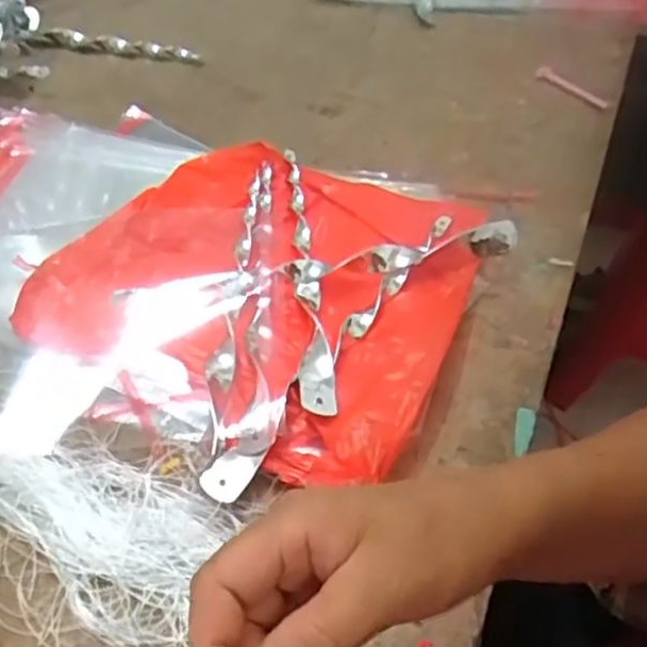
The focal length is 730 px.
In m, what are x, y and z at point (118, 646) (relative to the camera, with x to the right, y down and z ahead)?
(-0.105, 0.166, 0.359)

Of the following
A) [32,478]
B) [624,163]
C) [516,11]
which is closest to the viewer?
[32,478]

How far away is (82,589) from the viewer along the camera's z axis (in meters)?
0.376

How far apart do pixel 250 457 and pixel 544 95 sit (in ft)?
1.745

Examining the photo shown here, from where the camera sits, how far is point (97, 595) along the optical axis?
375 mm

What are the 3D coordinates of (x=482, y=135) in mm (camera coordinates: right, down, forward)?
(145, -172, 713)

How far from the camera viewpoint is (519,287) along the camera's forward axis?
57.1cm

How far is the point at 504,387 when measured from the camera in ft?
1.626

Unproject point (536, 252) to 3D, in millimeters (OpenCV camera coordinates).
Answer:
(163, -53, 595)

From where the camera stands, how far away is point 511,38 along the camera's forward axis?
86.1 centimetres

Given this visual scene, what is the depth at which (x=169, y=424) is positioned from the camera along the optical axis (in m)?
0.463

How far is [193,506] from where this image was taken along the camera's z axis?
0.415 m

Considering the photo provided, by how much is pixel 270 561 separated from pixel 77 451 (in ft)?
0.777

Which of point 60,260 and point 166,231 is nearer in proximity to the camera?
point 60,260

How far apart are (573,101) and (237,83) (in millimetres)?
336

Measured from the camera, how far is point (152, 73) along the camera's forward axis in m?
0.785

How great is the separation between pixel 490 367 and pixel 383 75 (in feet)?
1.270

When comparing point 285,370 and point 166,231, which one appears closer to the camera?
point 285,370

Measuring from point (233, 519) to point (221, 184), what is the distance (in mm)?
311

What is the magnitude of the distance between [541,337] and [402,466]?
0.156m

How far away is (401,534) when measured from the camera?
251mm

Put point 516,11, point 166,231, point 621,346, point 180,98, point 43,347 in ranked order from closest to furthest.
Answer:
point 43,347, point 166,231, point 180,98, point 516,11, point 621,346

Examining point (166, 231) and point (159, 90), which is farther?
point (159, 90)
